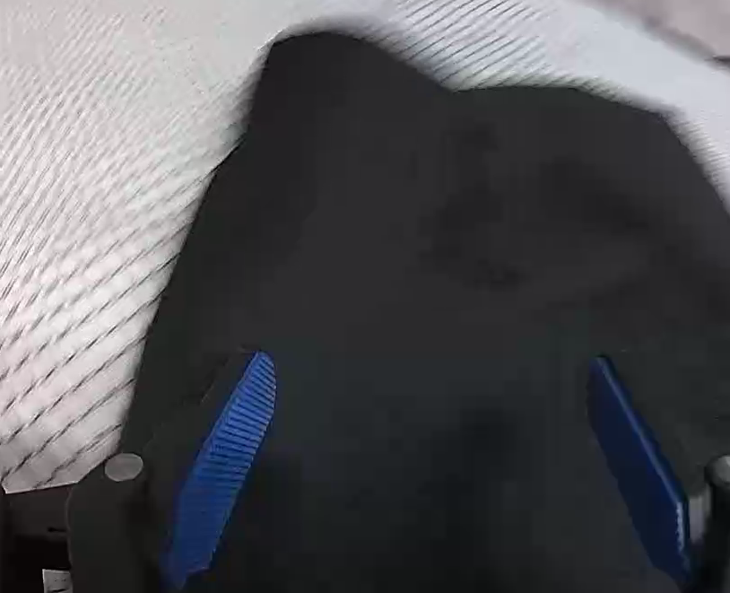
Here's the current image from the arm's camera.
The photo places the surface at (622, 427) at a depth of 97 mm.
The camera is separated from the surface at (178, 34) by 288 mm.
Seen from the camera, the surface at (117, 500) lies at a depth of 75 mm.
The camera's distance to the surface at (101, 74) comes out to 253 mm.
